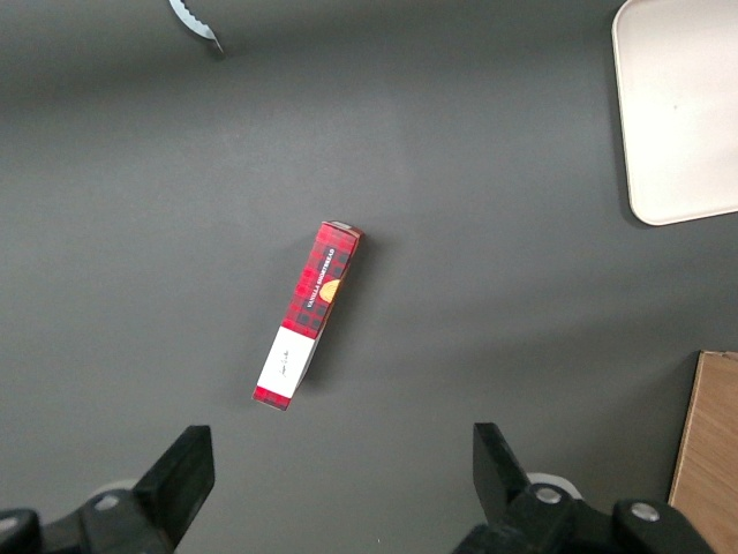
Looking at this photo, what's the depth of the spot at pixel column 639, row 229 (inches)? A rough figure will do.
22 inches.

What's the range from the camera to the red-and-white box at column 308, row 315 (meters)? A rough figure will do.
0.48 meters.

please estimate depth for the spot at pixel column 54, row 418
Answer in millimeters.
598 millimeters.

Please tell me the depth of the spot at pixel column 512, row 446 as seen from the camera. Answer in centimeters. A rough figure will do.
61 centimeters.

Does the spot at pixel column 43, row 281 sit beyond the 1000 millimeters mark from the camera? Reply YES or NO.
NO.

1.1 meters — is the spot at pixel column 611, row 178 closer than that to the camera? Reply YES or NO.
YES.

